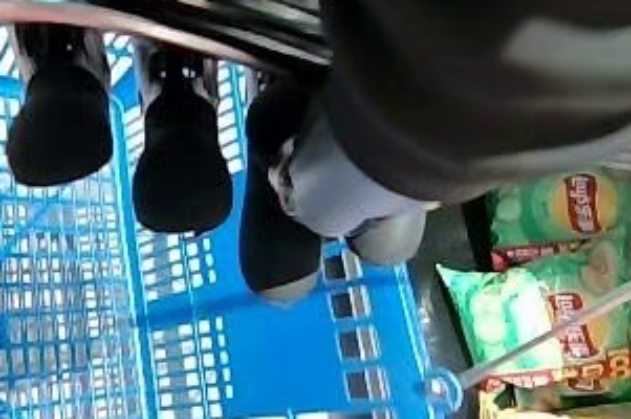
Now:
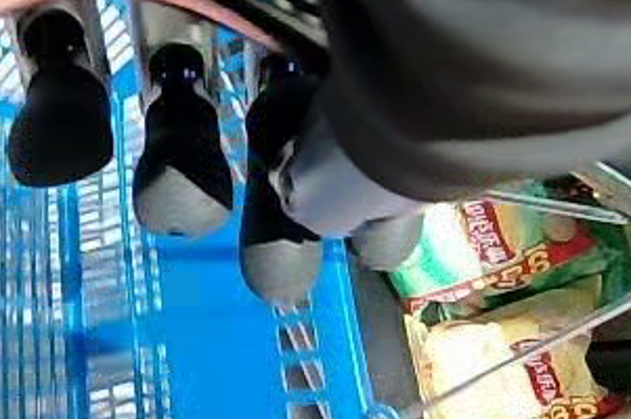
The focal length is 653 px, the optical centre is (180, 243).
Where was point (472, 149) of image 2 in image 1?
on the gripper
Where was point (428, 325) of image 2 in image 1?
[501, 407]
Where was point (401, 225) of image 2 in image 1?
on the gripper
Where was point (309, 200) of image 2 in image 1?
on the gripper
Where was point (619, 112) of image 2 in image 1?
on the gripper
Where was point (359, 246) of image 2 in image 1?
on the gripper
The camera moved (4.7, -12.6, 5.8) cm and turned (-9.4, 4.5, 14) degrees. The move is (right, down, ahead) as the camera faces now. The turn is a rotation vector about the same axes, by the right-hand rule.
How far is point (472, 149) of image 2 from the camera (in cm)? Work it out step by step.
Match in image 1: it moves with the camera, so can't triangulate
Depth: about 7.3 cm
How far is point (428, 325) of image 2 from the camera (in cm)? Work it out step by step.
Match in image 1: (501, 407)
Lens distortion: small
Without the rotation = (501, 407) rotated by (9.4, -4.5, -14) degrees = (451, 223)
Disparity in y = 223 - 325 = -102 px
Pixels from centre = 223 - 243 = -20 px
Depth = (focal length * move down - pixels from centre * move ahead) / disparity = (653 * (-12.6) - (-20) * 5.8) / (-102) = (-8227.8 - (-116)) / (-102) = -8111.8 / (-102) = 79.5 cm
